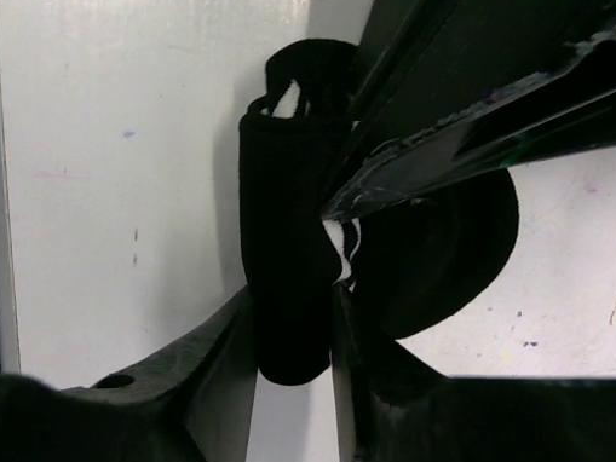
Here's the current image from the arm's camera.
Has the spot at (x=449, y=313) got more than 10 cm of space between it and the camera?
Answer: Yep.
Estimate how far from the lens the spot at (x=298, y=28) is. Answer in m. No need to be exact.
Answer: 0.13
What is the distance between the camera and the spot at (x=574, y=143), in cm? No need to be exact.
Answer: 11
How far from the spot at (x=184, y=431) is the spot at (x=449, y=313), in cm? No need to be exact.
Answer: 11
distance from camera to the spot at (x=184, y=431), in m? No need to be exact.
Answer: 0.06
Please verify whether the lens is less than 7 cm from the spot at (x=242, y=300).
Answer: Nope.
